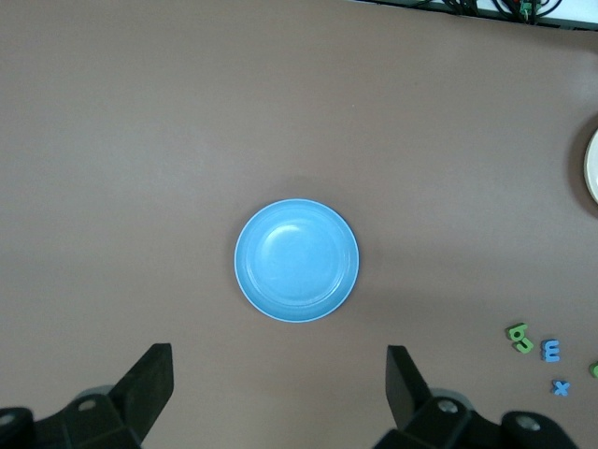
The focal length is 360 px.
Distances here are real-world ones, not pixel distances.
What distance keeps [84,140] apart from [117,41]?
0.169 meters

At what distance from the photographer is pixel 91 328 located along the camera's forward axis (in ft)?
1.990

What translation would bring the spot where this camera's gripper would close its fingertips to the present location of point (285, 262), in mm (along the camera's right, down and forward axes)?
(-17, -6, 438)

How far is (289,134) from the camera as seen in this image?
23.44 inches

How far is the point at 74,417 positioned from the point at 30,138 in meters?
0.650

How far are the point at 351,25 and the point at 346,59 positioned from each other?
55mm

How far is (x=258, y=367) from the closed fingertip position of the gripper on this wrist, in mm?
488

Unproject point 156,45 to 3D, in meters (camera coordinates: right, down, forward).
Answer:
(-0.236, -0.296, 0.582)

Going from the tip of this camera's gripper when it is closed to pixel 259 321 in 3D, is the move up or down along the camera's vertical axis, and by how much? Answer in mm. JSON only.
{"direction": "down", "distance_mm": 94}

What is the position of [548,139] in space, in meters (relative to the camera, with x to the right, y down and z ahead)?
(0.412, -0.148, 0.602)

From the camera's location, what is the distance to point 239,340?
0.613 meters

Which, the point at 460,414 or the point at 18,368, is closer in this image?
the point at 460,414

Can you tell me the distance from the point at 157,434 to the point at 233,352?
19.7 centimetres

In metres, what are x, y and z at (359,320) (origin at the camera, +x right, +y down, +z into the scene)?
(0.097, 0.156, 0.615)

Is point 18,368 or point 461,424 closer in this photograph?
point 461,424

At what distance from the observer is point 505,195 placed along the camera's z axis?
0.608 m

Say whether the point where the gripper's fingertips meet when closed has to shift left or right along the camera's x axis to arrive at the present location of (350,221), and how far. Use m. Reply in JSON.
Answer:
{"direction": "right", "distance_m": 0.092}

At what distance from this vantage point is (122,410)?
0.370ft

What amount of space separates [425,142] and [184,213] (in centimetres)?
41.7

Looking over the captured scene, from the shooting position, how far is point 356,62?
0.590m

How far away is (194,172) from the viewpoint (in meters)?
0.596

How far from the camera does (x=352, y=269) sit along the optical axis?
1.930ft

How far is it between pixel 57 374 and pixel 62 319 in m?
0.096

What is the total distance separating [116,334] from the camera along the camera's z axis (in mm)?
608

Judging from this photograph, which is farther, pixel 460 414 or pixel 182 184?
pixel 182 184
